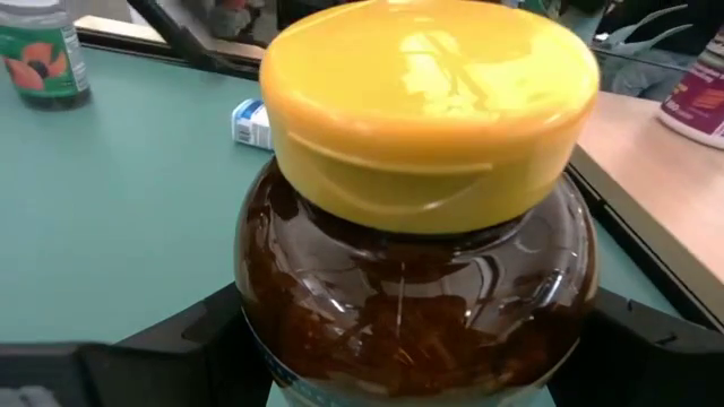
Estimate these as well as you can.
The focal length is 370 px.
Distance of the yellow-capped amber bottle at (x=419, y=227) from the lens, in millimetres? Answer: In camera coordinates, the yellow-capped amber bottle at (x=419, y=227) has a depth of 58 millimetres.
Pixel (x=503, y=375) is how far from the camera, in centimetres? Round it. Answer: The depth of pixel (x=503, y=375) is 6 centimetres.
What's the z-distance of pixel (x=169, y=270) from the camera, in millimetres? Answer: Seen from the camera, pixel (x=169, y=270) lies at a depth of 264 millimetres.
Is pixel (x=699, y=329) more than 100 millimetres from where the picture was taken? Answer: No
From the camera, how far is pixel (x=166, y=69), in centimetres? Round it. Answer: Pixel (x=166, y=69) sits 48 centimetres from the camera.
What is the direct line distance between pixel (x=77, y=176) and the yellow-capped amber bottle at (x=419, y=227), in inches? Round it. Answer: As the crow flies, pixel (x=77, y=176) to the yellow-capped amber bottle at (x=419, y=227) is 14 inches.
